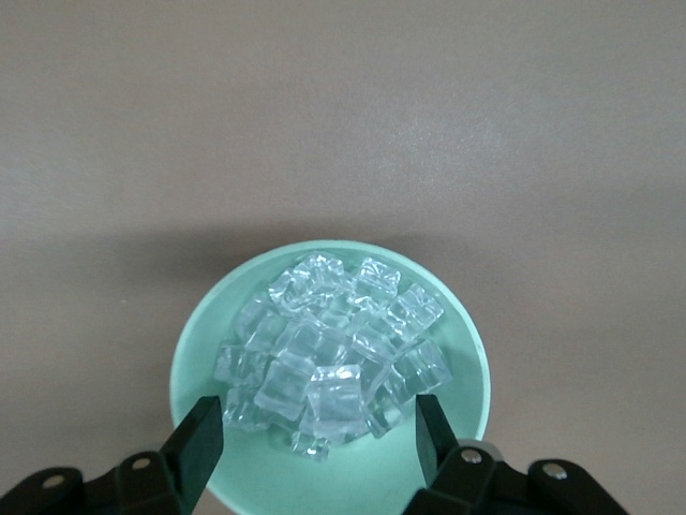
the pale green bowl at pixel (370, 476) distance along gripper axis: 3.1 centimetres
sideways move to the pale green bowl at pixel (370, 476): right by 2.3 centimetres
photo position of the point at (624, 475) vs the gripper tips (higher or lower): lower
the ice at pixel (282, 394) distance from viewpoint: 20.4 centimetres
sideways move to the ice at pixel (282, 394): left by 2.0 centimetres
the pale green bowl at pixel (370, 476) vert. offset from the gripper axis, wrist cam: down by 5.0 centimetres
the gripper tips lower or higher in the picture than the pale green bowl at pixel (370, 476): higher
